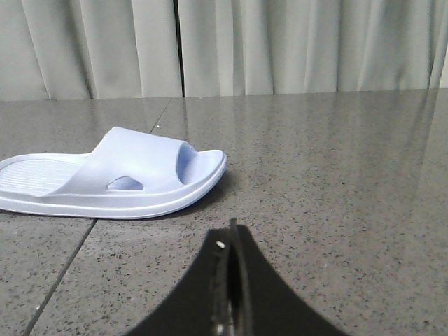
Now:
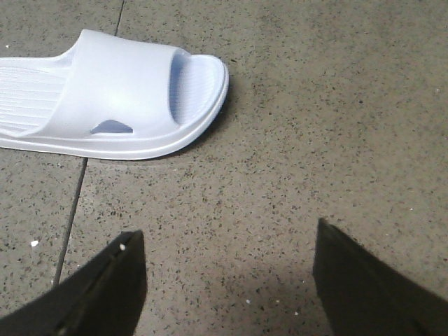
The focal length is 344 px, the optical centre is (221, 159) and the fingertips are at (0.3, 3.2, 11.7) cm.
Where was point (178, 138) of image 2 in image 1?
[182, 195]
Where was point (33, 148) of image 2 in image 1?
[50, 210]
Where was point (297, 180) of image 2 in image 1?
[293, 230]
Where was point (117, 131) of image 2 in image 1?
[129, 188]
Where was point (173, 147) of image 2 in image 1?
[177, 204]
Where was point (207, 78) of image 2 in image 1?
[209, 162]
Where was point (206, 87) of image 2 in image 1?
[208, 166]
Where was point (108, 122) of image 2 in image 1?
[123, 179]
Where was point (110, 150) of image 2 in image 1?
[120, 207]
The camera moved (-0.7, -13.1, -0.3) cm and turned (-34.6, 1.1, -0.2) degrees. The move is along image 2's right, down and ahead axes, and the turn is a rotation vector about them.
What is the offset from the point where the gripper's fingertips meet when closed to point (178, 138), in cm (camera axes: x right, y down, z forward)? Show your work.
Match in image 1: (182, 195)
Lens distortion: small
Without the rotation = (182, 195) rotated by (34.6, -1.1, 0.2) degrees = (170, -29)
Parallax in y = -29 - 138 = -167 px
Pixels from centre = -29 - 159 = -188 px
Depth = (focal length · move down - pixels from centre · move ahead) / parallax = (344 · (-13.1) - (-188) · (-0.3)) / (-167) = (-4506.4 - 56.4) / (-167) = -4562.8 / (-167) = 27.3 cm
Right of the camera = (x - centre x) · depth / focal length = (178 - 221) · 27.3 / 344 = -3.4 cm
Down from the camera = (y - centre y) · depth / focal length = (138 - 159) · 27.3 / 344 = -1.7 cm
Offset = (right, down, depth) - fingertips = (-3.4, -1.7, 27.3) - (0.3, 3.2, 11.7) = (-3.7, -4.9, 15.6) cm
Between the fingers? no
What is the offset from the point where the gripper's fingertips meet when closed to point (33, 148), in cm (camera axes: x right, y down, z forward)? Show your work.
Match in image 1: (50, 210)
Lens distortion: small
Without the rotation = (50, 210) rotated by (34.6, -1.1, 0.2) degrees = (24, -11)
Parallax in y = -11 - 148 = -159 px
Pixels from centre = -11 - 159 = -170 px
Depth = (focal length · move down - pixels from centre · move ahead) / parallax = (344 · (-13.1) - (-170) · (-0.3)) / (-159) = (-4506.4 - 51) / (-159) = -4557.4 / (-159) = 28.7 cm
Right of the camera ≈ -15.5 cm
Down from the camera ≈ -1.0 cm
Offset = (right, down, depth) - fingertips = (-15.5, -1.0, 28.7) - (0.3, 3.2, 11.7) = (-15.8, -4.2, 17.0) cm
Between the fingers? no
